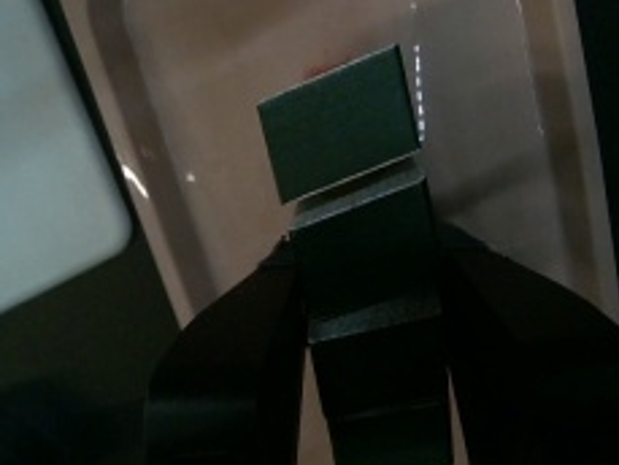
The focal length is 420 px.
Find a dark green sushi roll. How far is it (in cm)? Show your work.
Pixel: (347, 136)
Edge pixels: (268, 154), (408, 97)
Size in the image = sqrt((408 - 268)^2 + (154 - 97)^2) = 151 px
Actual size: about 3.4 cm
Depth = focal length * actual size / size in the image = 420 * 3.4 / 151 = 9.5 cm
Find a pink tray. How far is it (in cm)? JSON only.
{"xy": [201, 12], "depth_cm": 16.2}
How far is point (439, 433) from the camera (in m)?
0.10
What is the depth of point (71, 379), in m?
0.20
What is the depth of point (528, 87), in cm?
15.9
